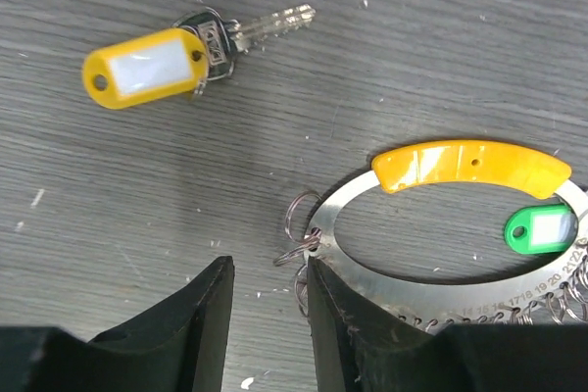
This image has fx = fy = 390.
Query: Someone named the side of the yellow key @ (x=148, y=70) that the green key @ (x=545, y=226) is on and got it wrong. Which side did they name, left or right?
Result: left
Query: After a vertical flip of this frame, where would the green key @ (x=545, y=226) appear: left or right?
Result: right
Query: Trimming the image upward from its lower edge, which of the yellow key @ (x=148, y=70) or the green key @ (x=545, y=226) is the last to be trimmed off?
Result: the yellow key
